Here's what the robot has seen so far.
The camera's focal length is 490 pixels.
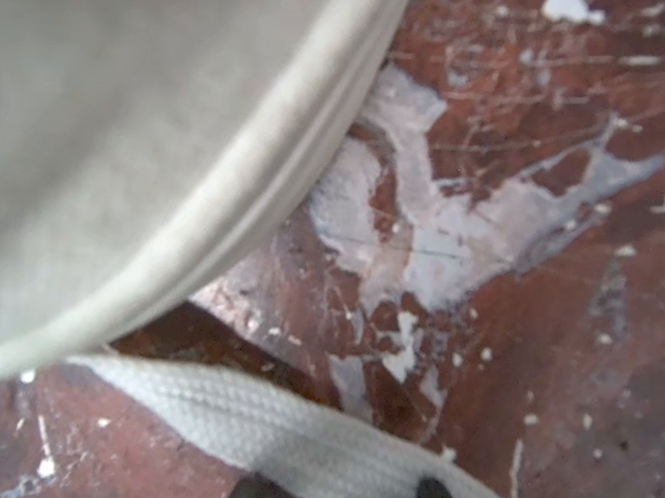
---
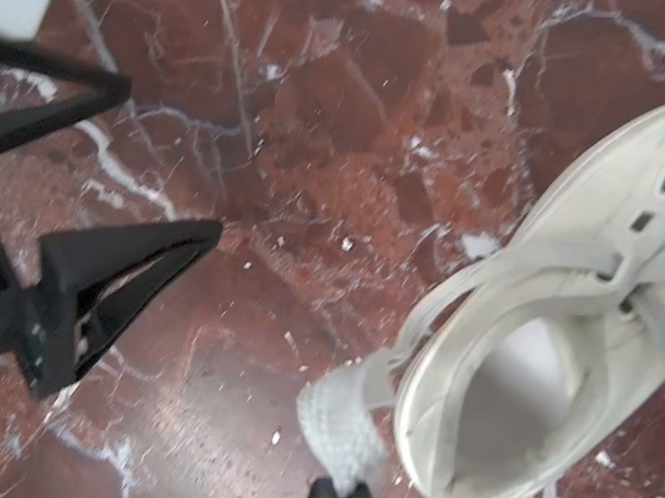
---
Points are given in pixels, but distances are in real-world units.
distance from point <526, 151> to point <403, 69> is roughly nine centimetres
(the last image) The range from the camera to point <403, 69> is thirty-one centimetres.
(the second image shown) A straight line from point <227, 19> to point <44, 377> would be twenty-six centimetres long.
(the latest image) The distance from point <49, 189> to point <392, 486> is thirty centimetres.
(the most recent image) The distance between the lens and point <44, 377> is seventeen centimetres.
